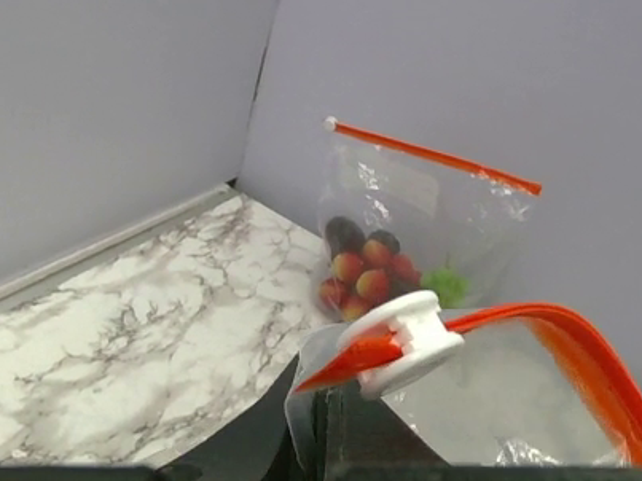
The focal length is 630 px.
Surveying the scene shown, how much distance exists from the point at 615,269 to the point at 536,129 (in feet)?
0.671

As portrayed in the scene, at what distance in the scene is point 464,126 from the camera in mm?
807

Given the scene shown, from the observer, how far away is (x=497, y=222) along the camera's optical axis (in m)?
0.700

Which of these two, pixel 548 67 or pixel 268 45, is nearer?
pixel 548 67

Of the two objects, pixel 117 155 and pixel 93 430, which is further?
pixel 117 155

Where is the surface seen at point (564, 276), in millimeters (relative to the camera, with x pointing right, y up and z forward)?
(322, -47, 806)

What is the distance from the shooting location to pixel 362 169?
756 mm

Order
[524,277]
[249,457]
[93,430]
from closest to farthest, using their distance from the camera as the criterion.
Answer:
[249,457] → [93,430] → [524,277]

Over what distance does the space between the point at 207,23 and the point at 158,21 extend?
87mm

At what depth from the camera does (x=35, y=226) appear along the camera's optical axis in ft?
2.257

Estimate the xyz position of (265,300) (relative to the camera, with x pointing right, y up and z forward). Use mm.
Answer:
(-68, -74, 771)

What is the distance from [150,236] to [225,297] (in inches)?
5.47

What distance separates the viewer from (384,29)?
817mm

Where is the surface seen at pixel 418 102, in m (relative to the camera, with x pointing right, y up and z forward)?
(0.129, 0.180, 0.829)

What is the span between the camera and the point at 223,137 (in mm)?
928

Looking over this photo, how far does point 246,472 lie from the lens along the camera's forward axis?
0.074 meters

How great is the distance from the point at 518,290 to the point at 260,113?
46.0 centimetres

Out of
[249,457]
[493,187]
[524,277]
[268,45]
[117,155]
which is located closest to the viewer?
[249,457]

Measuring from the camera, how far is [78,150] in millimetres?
691

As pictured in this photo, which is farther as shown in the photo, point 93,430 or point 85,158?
point 85,158

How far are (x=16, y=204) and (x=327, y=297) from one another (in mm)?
353

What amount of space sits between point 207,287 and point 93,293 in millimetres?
130

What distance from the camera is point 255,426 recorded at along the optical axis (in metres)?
0.093
